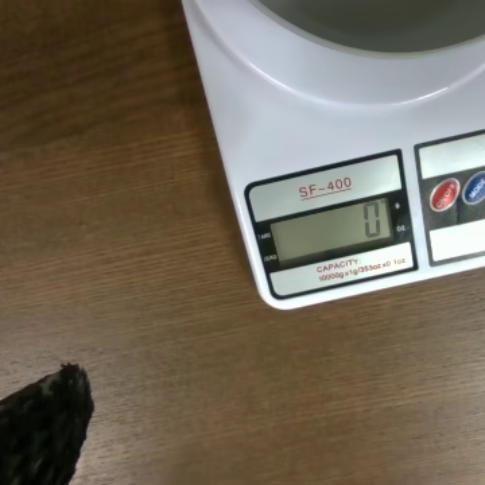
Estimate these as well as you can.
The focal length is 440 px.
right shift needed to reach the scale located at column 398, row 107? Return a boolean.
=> true
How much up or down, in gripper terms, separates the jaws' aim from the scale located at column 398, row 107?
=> 1.7 inches up relative to the gripper axis.
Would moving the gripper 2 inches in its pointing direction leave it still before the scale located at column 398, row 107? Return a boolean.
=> true
